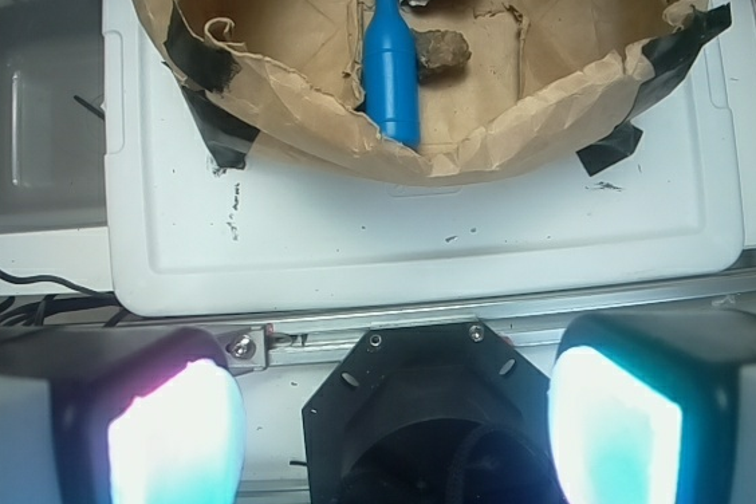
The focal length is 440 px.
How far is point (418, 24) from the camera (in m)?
0.283
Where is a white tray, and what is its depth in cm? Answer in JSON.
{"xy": [410, 233], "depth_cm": 28.0}
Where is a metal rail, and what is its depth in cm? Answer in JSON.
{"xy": [507, 307], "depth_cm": 27.5}
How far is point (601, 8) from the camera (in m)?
0.273
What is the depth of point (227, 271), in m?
0.282
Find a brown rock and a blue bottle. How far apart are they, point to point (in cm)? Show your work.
Brown rock: pixel (441, 52), depth ≈ 25.7 cm
Blue bottle: pixel (390, 65), depth ≈ 25.6 cm
Difference in the image plane ≈ 3.1 cm
Depth difference = 25.7 - 25.6 = 0.1 cm
Straight-line distance = √(difference in the image plane² + depth difference²) = √(3.1² + 0.1²) = 3.1 cm
